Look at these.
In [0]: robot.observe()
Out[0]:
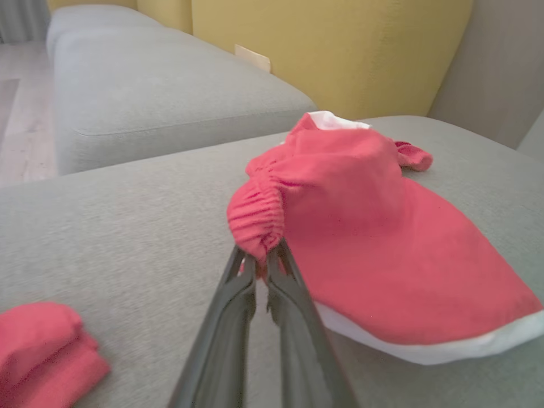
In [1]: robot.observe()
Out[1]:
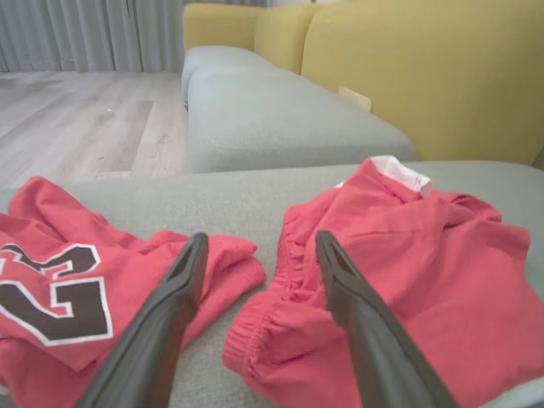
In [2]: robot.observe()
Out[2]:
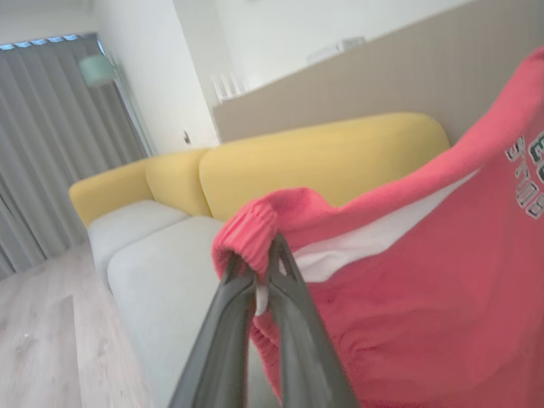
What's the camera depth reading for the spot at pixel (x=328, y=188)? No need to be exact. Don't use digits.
seventy-eight centimetres
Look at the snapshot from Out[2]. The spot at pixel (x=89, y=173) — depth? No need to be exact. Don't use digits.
three hundred one centimetres
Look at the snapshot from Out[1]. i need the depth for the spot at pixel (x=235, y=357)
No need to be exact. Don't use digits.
fourteen centimetres
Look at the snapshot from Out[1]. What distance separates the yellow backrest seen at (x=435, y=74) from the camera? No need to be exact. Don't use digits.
seventy-two centimetres
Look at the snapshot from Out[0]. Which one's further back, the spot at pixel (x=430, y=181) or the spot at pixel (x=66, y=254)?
the spot at pixel (x=430, y=181)
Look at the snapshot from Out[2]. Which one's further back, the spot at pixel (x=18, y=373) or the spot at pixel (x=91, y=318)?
the spot at pixel (x=91, y=318)
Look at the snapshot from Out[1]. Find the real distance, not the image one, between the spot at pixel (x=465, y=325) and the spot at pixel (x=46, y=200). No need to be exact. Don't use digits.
thirty-four centimetres
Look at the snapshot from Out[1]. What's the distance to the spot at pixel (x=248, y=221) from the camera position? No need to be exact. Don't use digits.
twenty-nine centimetres
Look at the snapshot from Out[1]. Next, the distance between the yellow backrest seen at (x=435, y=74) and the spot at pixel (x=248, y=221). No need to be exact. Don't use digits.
seventy centimetres
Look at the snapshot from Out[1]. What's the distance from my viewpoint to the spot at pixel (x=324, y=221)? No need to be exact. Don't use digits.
twenty-four centimetres
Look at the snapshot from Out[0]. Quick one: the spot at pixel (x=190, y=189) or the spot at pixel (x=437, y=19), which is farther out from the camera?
the spot at pixel (x=437, y=19)
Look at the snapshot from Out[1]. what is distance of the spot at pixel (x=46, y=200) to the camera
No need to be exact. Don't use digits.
twenty-three centimetres
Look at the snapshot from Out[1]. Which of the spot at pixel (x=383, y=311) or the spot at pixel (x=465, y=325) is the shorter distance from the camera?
the spot at pixel (x=383, y=311)
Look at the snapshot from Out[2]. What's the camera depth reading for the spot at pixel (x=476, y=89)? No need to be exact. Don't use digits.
seventy-one centimetres
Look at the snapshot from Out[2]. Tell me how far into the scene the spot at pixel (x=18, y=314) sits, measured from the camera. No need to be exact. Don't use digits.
one hundred seventy-three centimetres
